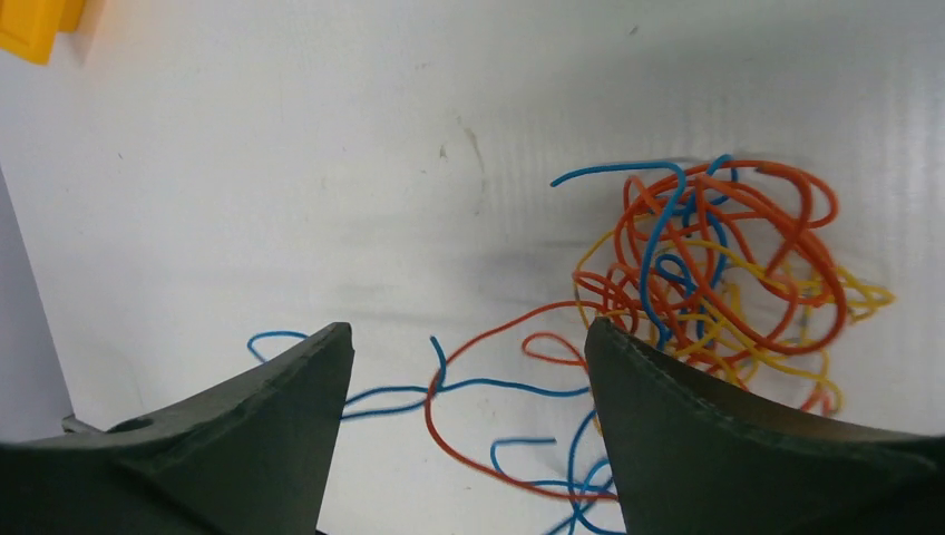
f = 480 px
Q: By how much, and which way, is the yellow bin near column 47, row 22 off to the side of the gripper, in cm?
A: left by 27.8 cm
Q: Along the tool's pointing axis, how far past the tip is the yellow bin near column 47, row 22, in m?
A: around 0.246 m
